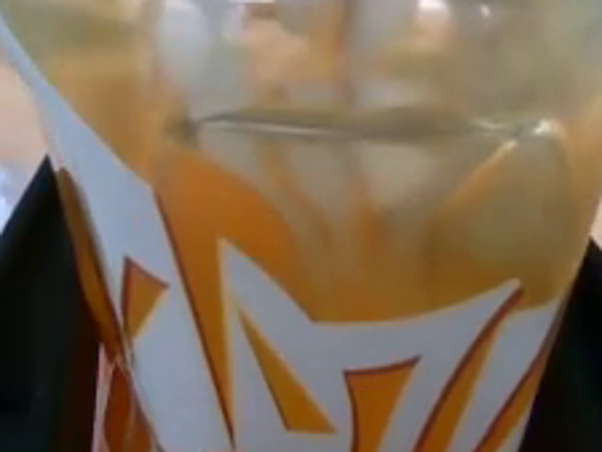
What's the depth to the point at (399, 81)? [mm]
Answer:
Estimated at 69mm.
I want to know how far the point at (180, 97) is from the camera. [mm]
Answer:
I'd estimate 69mm.
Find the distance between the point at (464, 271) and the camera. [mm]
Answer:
Close to 77mm.
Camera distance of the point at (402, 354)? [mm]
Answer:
79mm, roughly.
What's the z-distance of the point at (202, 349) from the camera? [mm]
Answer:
Looks like 79mm.
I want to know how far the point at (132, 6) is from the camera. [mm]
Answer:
Approximately 68mm.
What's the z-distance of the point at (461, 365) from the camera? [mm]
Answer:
82mm.
